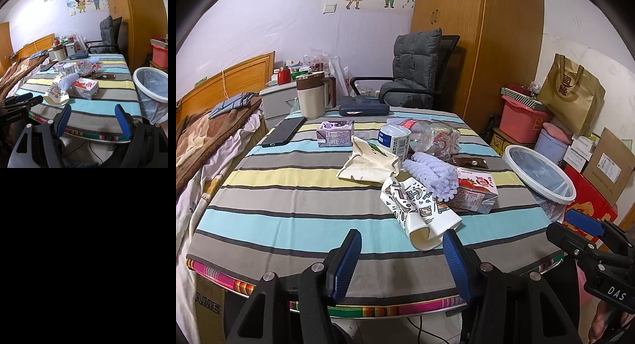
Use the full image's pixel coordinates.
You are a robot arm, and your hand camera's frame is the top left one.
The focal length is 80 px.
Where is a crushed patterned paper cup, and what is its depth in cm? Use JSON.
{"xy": [55, 95], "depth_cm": 21.8}
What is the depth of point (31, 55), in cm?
93.4
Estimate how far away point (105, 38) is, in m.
0.733
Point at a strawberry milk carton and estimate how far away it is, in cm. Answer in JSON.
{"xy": [85, 86], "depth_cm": 22.0}
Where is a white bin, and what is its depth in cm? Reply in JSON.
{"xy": [156, 88], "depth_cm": 33.4}
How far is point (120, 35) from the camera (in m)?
0.769
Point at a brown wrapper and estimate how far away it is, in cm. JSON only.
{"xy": [103, 77], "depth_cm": 29.7}
